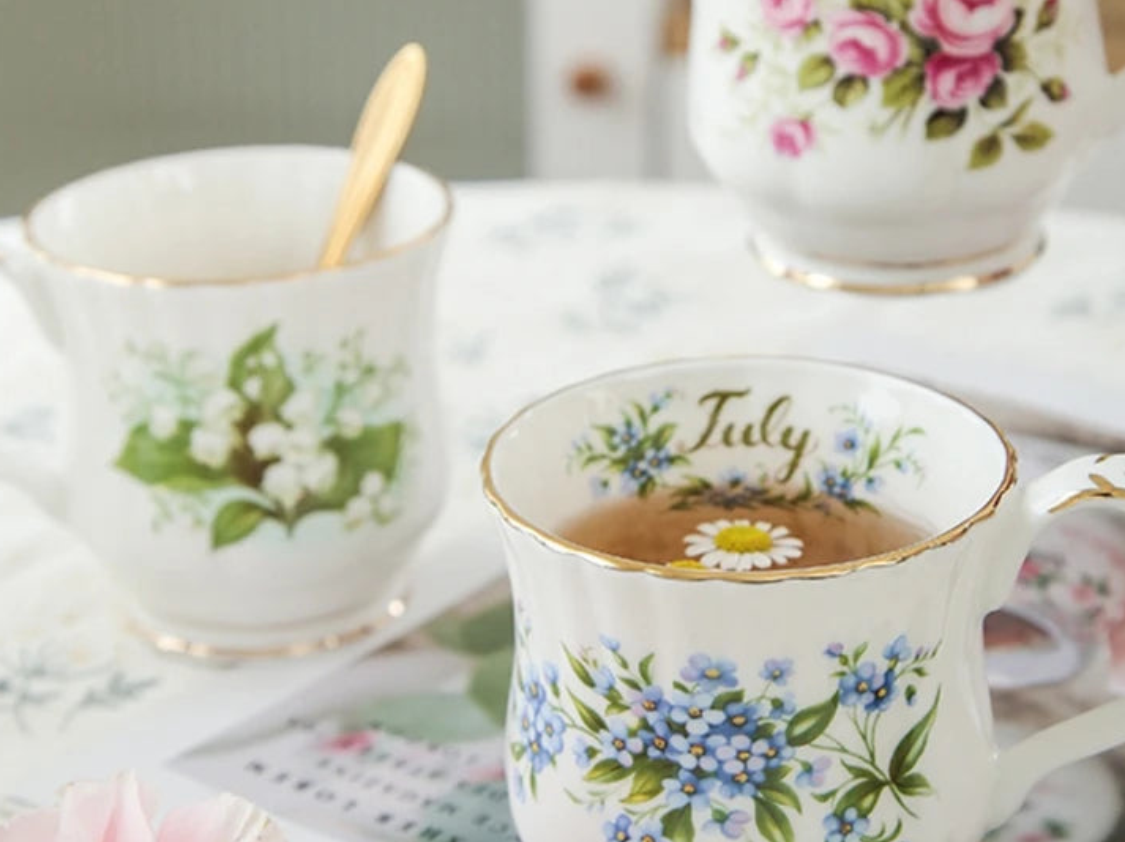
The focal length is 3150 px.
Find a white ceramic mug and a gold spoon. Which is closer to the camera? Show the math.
White ceramic mug: pixel (780, 667), depth ~ 47.2 cm
Gold spoon: pixel (376, 147), depth ~ 64.8 cm
Depths: 47.2 < 64.8
Closer to the camera: white ceramic mug
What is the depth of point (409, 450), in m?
0.616
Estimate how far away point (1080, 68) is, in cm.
61.5
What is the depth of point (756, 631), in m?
0.469
